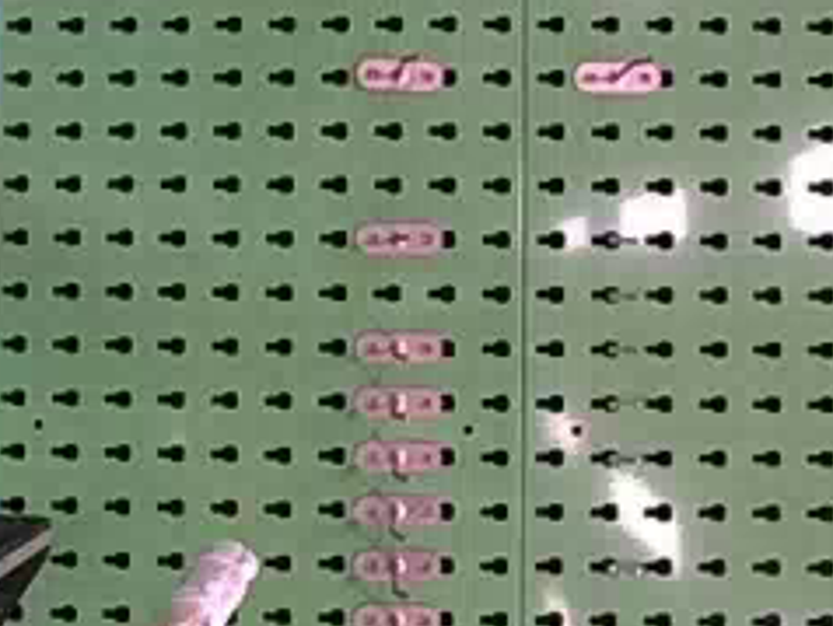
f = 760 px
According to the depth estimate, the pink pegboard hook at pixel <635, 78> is 69 cm from the camera.
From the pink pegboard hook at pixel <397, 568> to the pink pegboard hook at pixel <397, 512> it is 5 cm.
